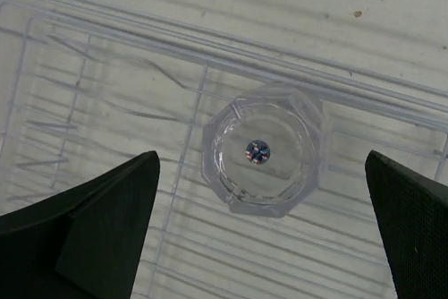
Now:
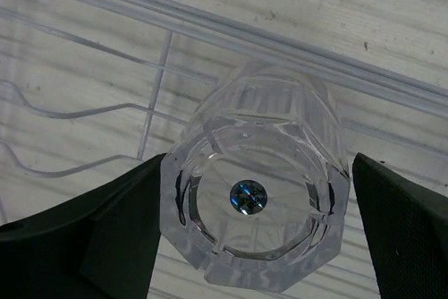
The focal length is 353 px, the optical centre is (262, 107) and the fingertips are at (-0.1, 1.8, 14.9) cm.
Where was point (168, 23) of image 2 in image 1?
[205, 57]
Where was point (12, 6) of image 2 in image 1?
[96, 55]
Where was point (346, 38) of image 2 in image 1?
[335, 67]
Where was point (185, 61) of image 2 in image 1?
[217, 89]
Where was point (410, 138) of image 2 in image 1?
[392, 142]
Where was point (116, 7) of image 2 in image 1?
[169, 45]
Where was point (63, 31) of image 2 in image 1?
[129, 71]
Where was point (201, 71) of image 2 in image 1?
[228, 96]
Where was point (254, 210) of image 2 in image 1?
[261, 161]
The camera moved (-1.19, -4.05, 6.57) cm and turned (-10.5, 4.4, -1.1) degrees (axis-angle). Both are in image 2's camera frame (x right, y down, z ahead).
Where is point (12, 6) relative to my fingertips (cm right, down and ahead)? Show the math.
Same point in image 1: (96, 55)
Lens distortion: small
Corrected for the turn = (96, 55) rotated by (10.5, -4.4, 1.1) degrees = (54, -21)
Disparity in x = 54 - 12 = 42 px
Pixels from centre = 54 - 262 = -208 px
Depth = (focal length * move right - pixels from centre * move ahead) / disparity = (353 * (-1.19) - (-208) * 6.57) / 42 = (-420.07 - (-1366.56)) / 42 = 946.49 / 42 = 22.5 cm
Right of the camera ~ -16.2 cm
Down from the camera ~ -6.6 cm
Offset = (right, down, depth) - fingertips = (-16.2, -6.6, 22.5) - (-0.1, 1.8, 14.9) = (-16.1, -8.4, 7.6) cm
Between the fingers? no
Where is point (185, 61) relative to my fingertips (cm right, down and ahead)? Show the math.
Same point in image 1: (217, 89)
Lens distortion: small
Corrected for the turn = (217, 89) rotated by (10.5, -4.4, 1.1) degrees = (188, 21)
Disparity in y = 21 - 61 = -40 px
Pixels from centre = 21 - 107 = -86 px
Depth = (focal length * move down - pixels from centre * move ahead) / disparity = (353 * (-4.05) - (-86) * 6.57) / (-40) = (-1429.65 - (-565.02)) / (-40) = -864.63 / (-40) = 21.6 cm
Right of the camera = (x - centre x) * depth / focal length = (185 - 262) * 21.6 / 353 = -4.7 cm
Down from the camera = (y - centre y) * depth / focal length = (61 - 107) * 21.6 / 353 = -2.8 cm
Offset = (right, down, depth) - fingertips = (-4.7, -2.8, 21.6) - (-0.1, 1.8, 14.9) = (-4.6, -4.6, 6.7) cm
Between the fingers? no
